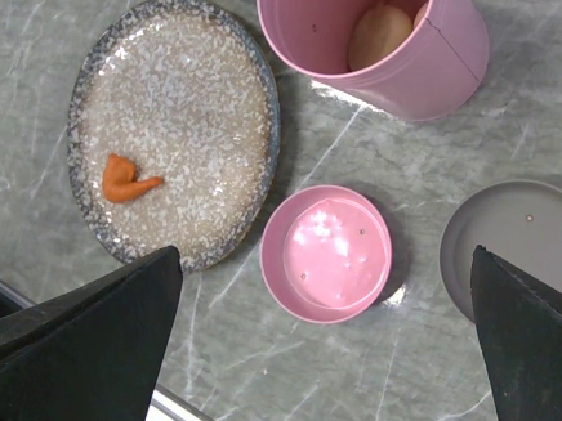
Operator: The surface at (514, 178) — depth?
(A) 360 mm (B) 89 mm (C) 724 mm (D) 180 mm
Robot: (A)
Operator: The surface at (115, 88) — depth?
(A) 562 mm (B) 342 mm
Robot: (A)
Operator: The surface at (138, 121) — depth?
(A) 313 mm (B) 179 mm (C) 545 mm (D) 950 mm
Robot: (C)
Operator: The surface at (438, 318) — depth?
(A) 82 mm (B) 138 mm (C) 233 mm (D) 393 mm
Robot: (D)
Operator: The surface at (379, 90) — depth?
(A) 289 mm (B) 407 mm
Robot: (A)
